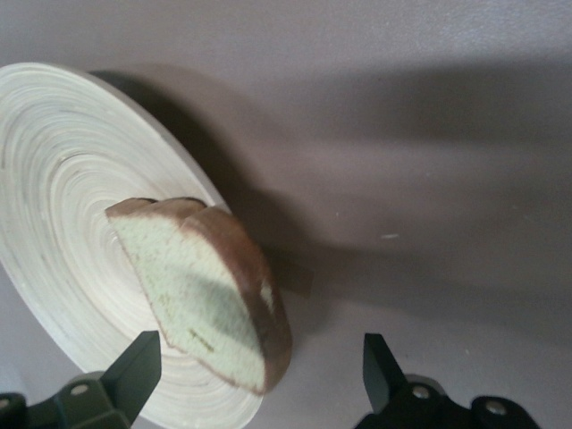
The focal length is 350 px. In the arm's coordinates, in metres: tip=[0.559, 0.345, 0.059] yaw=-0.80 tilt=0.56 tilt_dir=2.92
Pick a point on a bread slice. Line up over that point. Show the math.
Bread slice: pixel (203, 273)
Going straight down, the gripper lands at: (265, 341)
Gap right in the picture ≈ -0.034 m
Gap up in the picture ≈ 0.029 m
Picture right, in the arm's axes = (cos(yaw), sin(yaw)) = (cos(-0.80), sin(-0.80)) = (0.697, -0.717)
Picture up, in the arm's axes = (-sin(yaw), cos(yaw)) = (0.717, 0.697)
Move = gap right × picture right + gap up × picture up = -0.034 × (0.697, -0.717) + 0.029 × (0.717, 0.697) = (-0.003, 0.045) m
New position = tip + move = (0.559, 0.345) + (-0.003, 0.045) = (0.556, 0.390) m
Distance to move = √((-0.003)² + 0.045²) = 0.045 m
Lined up before moving (within 0.02 m)? 0.045 ≥ 0.02, so no
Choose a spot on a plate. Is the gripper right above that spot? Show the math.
Plate: pixel (82, 149)
Going straight down, the gripper lands at: (265, 341)
Gap right in the picture ≈ -0.166 m
Gap up in the picture ≈ 0.069 m
Picture right, in the arm's axes = (cos(yaw), sin(yaw)) = (cos(-0.80), sin(-0.80)) = (0.697, -0.717)
Picture up, in the arm's axes = (-sin(yaw), cos(yaw)) = (0.717, 0.697)
Move = gap right × picture right + gap up × picture up = -0.166 × (0.697, -0.717) + 0.069 × (0.717, 0.697) = (-0.066, 0.167) m
New position = tip + move = (0.559, 0.345) + (-0.066, 0.167) = (0.493, 0.512) m
Distance to move = √((-0.066)² + 0.167²) = 0.180 m
Lined up (within 0.02 m)? 0.180 ≥ 0.02, so no
